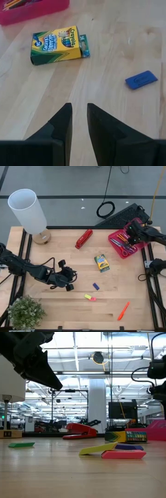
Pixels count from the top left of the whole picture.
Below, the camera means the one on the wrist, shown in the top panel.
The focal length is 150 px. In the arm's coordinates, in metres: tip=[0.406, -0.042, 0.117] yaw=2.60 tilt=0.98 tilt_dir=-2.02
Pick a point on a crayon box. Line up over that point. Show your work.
Crayon box: at (55, 44)
Going straight down, the gripper lands at: (85, 148)
Offset right in the image: about -0.044 m
Offset up in the image: about 0.189 m
Image right, in the arm's axes = (cos(yaw), sin(yaw)) = (cos(2.60), sin(2.60)) = (-0.857, 0.516)
Image up, in the arm's axes = (-sin(yaw), cos(yaw)) = (-0.516, -0.857)
Move = offset right * image right + offset up * image up = -0.044 * (-0.857, 0.516) + 0.189 * (-0.516, -0.857) = (-0.060, -0.185) m
Target = tip + move = (0.406, -0.042) + (-0.060, -0.185) = (0.346, -0.227) m
Distance to move = sqrt((-0.060)^2 + (-0.185)^2) = 0.194 m
Lined up already (within 0.02 m)? 0.194 >= 0.02, so no
